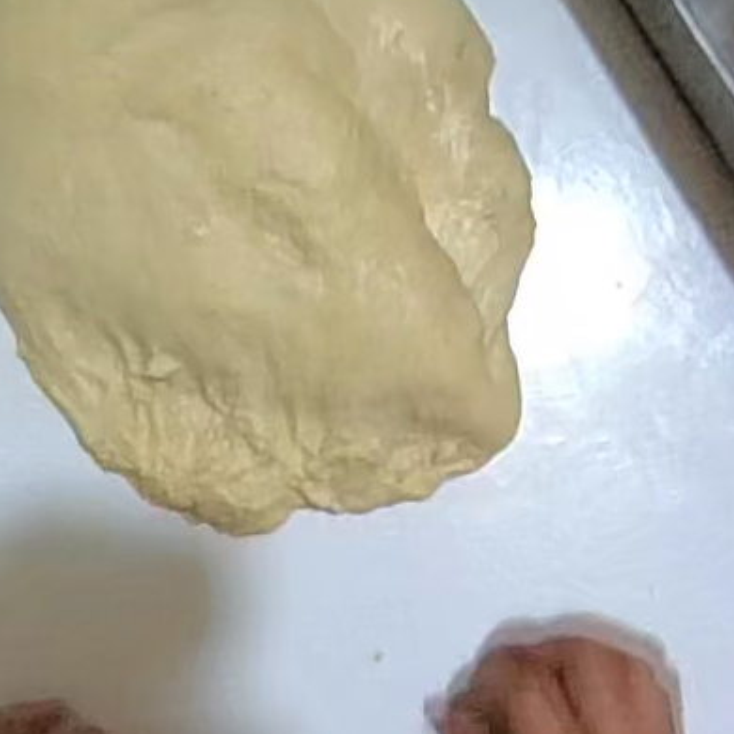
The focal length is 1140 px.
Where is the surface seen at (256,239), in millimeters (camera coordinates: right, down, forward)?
(-42, -48, 435)

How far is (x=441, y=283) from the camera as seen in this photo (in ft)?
1.465

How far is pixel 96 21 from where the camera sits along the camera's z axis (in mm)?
428

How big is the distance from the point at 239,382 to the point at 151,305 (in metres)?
0.046

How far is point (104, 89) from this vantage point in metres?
0.426

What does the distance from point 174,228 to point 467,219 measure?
0.383 ft

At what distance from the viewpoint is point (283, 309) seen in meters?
0.439

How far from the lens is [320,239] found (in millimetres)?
436

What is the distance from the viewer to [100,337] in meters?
0.457

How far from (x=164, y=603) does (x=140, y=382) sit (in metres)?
0.113

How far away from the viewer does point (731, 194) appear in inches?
19.05

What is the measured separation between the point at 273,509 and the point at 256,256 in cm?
10.6

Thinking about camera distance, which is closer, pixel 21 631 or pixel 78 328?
pixel 78 328

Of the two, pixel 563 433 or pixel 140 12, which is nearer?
pixel 140 12

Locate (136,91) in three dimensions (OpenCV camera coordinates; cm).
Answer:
(-8.6, -10.3, 42.6)

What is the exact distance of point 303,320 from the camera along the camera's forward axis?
440 mm

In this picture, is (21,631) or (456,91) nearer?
(456,91)

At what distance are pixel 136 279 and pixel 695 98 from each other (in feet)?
0.784

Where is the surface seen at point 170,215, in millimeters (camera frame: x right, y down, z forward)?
(-75, -58, 434)

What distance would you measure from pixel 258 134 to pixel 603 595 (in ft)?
0.799

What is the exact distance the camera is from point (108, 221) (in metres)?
0.437
